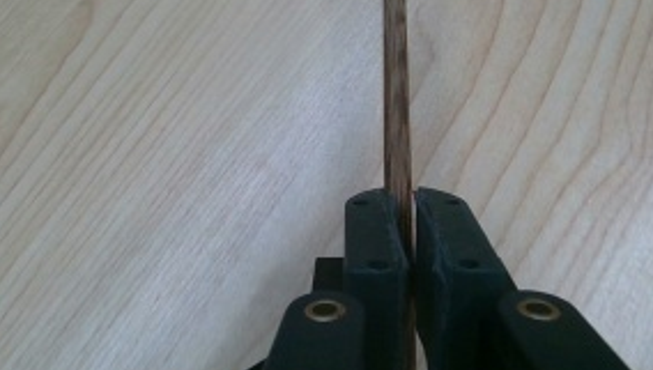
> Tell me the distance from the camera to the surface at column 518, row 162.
14.9 centimetres.
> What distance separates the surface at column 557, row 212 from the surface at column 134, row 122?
13.4 centimetres.
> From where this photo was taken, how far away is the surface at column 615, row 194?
14.3 centimetres.
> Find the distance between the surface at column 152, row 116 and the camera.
16.5 centimetres.
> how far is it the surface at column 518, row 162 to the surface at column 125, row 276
12.2 centimetres.
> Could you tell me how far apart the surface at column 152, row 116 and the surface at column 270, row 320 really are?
7.7 centimetres.
